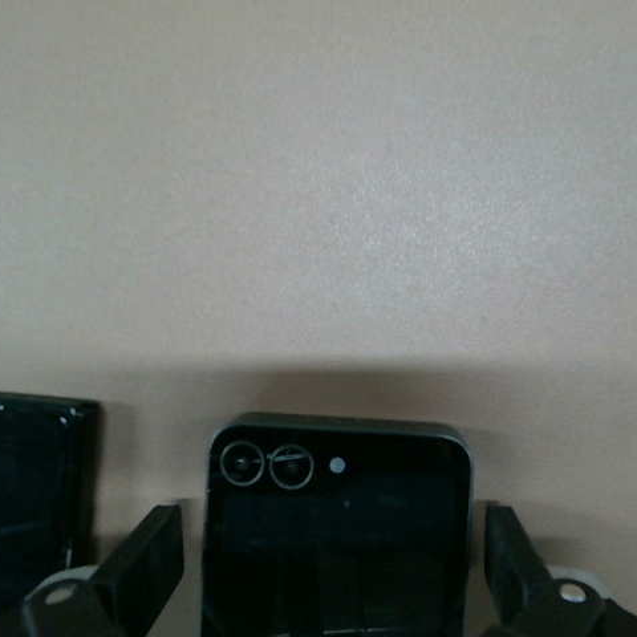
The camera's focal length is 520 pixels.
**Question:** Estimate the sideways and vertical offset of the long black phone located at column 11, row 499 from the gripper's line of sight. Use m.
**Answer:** Left by 0.089 metres; up by 0.015 metres.

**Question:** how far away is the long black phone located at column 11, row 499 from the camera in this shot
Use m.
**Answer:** 0.142 metres.

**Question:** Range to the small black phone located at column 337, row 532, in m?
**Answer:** 0.140 metres.

